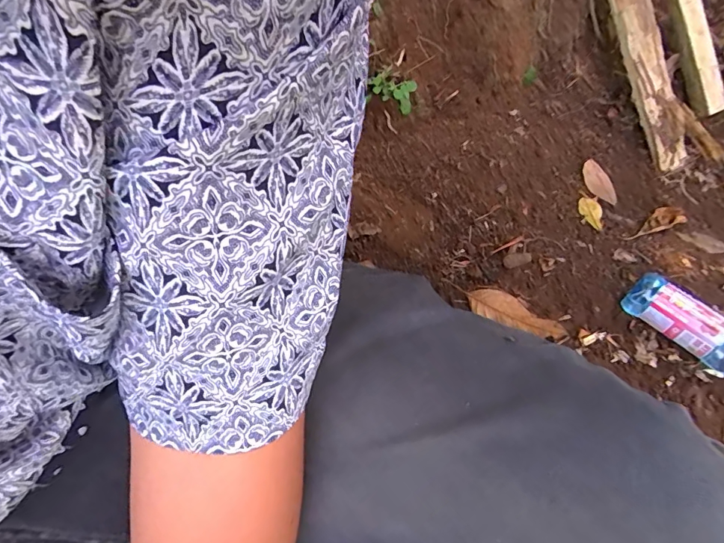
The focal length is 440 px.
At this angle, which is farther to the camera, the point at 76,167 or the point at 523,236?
the point at 523,236

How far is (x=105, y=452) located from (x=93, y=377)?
2.46 inches

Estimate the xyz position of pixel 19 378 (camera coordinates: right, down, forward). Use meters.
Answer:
(-0.140, 0.044, 0.183)

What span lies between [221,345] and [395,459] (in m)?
0.11

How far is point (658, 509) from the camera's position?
185mm

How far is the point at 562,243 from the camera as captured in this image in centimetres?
72.7

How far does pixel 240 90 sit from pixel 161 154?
3.0 centimetres

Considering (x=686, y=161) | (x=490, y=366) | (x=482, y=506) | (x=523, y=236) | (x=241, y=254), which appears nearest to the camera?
(x=241, y=254)

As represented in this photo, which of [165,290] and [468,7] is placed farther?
[468,7]

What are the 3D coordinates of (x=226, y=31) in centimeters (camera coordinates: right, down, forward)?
(-3.7, -6.6, 12.3)

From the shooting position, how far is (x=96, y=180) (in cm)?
13.6

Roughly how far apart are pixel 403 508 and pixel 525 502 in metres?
0.06

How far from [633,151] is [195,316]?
3.495 feet

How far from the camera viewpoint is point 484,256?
2.226 feet

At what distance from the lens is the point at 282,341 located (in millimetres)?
187

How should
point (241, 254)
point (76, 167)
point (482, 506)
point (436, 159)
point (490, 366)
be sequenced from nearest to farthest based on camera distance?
1. point (76, 167)
2. point (241, 254)
3. point (482, 506)
4. point (490, 366)
5. point (436, 159)

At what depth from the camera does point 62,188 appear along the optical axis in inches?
5.29

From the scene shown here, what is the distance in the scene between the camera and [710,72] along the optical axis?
3.620 feet

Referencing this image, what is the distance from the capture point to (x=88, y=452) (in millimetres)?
244

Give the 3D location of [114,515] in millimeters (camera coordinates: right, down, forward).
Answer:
(-140, 139, 253)

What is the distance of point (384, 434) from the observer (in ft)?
0.75

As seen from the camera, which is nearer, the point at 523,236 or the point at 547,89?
the point at 523,236

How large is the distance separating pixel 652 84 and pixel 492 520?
106.4 cm
